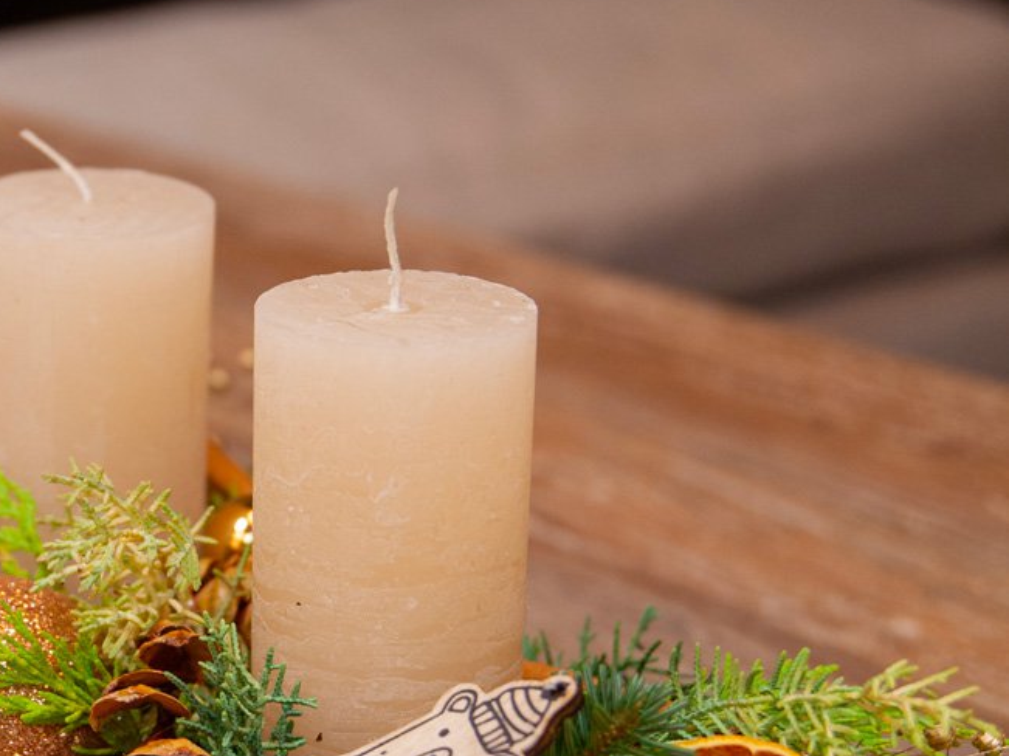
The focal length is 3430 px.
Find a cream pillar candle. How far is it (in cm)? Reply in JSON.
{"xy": [391, 490], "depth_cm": 82.1}
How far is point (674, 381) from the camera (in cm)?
132.7
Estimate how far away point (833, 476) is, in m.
1.219
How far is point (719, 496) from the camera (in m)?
1.200
